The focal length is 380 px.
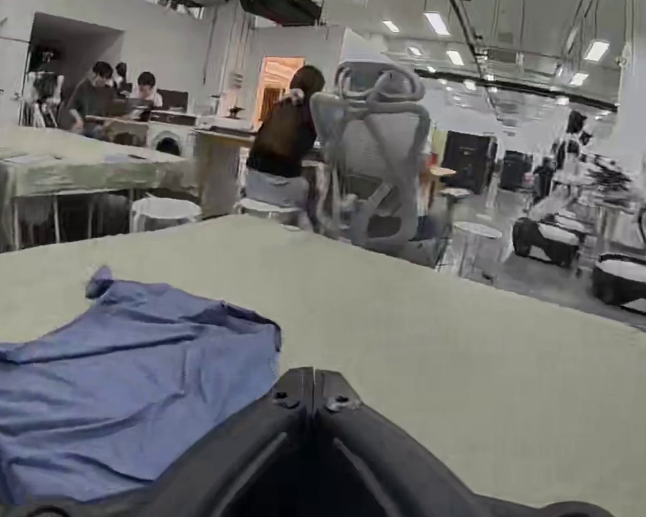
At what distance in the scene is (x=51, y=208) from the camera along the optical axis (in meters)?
1.546

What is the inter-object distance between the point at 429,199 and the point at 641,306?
83.48 inches

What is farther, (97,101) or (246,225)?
(97,101)

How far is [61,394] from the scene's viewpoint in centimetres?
41.5

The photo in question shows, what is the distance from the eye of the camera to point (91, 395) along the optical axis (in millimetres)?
434

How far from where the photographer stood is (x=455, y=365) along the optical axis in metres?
0.685

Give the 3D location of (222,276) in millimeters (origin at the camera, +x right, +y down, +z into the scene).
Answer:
(-246, 47, 914)

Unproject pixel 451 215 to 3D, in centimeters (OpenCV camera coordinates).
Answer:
(57.1, -18.0, 162.0)

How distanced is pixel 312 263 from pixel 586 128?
3664mm

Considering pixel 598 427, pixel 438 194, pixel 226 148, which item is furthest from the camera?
pixel 226 148

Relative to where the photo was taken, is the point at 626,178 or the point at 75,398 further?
the point at 626,178

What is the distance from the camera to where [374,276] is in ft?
3.579

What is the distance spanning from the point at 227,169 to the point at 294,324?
2.395 meters

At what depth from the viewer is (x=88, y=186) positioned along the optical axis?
5.194ft

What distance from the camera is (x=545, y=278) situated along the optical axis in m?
2.899

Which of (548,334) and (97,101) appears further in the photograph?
(97,101)

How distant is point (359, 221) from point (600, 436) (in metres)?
1.106

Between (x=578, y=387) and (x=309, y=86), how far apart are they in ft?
5.535

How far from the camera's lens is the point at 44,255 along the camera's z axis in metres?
0.780

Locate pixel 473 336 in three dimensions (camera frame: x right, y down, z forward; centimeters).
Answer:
(33.5, 18.1, 80.9)

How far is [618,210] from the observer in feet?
9.538

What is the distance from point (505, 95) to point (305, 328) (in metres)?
7.798

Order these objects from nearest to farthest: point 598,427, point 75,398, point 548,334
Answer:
point 75,398
point 598,427
point 548,334
